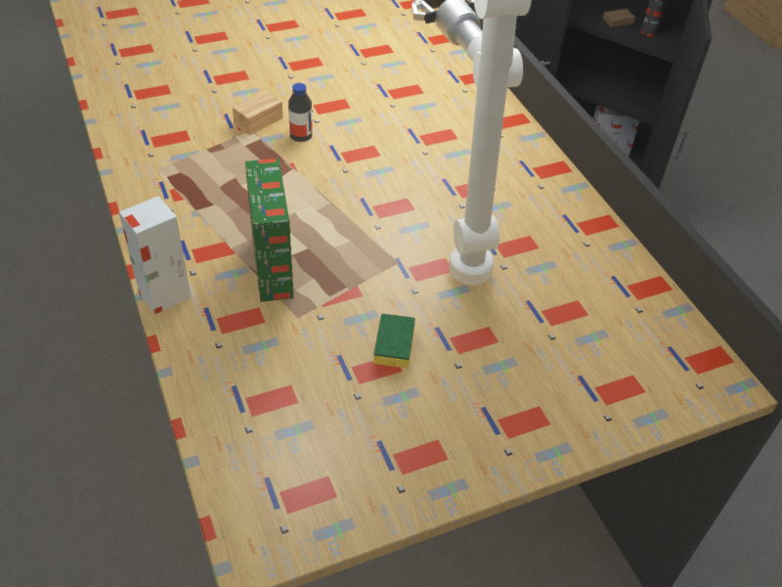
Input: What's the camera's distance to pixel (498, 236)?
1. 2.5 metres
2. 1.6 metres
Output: 2. 1.6 metres
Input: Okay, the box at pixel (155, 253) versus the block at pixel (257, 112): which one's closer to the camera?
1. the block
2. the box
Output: 2. the box
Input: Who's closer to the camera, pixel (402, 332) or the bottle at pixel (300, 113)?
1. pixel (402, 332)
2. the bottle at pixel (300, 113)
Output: 1. pixel (402, 332)
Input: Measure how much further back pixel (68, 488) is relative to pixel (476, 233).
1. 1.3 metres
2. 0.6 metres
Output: 2. 0.6 metres
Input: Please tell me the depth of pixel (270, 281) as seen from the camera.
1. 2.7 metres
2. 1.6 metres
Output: 2. 1.6 metres
